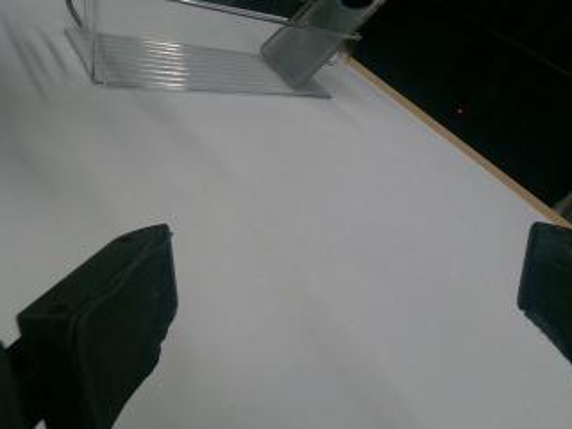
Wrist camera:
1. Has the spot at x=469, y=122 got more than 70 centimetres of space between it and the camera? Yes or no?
Yes
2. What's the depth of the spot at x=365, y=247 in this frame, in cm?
26.3
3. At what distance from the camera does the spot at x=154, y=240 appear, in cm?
8.5
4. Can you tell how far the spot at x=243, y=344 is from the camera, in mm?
182
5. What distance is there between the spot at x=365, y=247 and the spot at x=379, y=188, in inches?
3.3
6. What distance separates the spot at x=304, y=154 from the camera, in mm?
330
